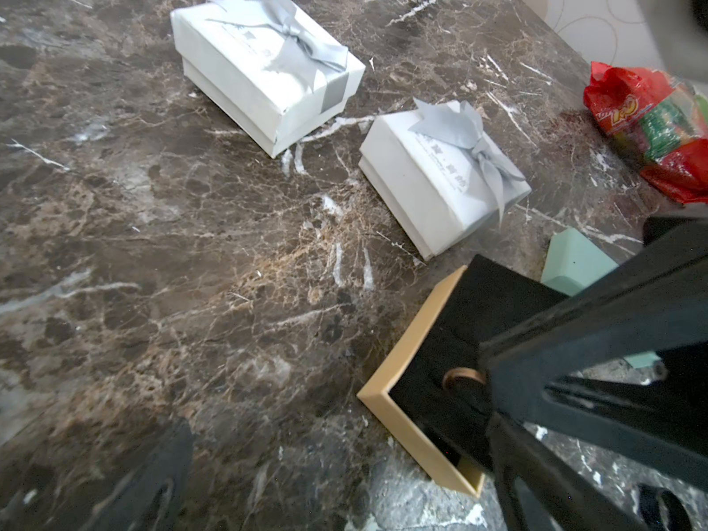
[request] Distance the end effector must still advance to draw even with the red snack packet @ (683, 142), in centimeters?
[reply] ~26.0cm
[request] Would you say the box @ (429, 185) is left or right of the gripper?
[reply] right
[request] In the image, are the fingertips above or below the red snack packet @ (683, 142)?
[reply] below
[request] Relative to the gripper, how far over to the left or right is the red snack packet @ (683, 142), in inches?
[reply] right: 13.8in
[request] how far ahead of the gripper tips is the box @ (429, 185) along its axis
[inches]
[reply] ~3.5in
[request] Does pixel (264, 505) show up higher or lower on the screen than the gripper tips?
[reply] lower
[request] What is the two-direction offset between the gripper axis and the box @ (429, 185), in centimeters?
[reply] right: 4.6cm, then up: 5.3cm
